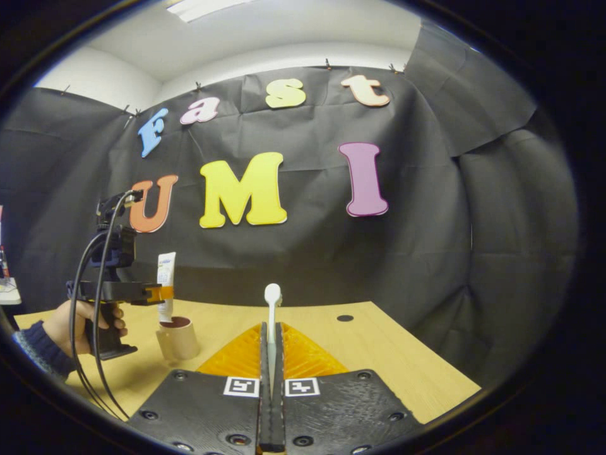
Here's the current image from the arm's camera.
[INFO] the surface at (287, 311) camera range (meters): 0.659
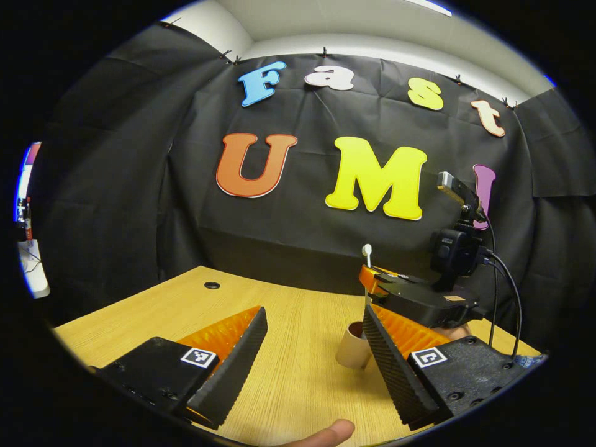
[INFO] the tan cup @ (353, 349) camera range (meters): 0.263
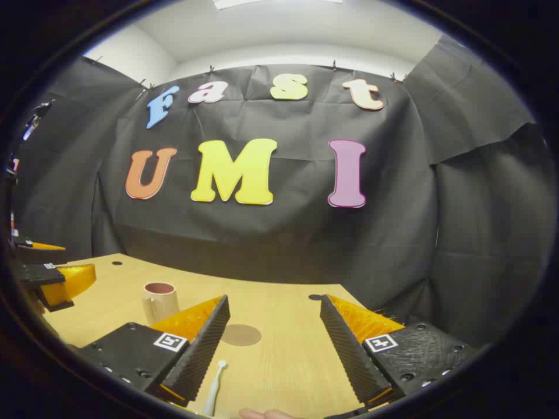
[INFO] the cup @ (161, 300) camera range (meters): 0.275
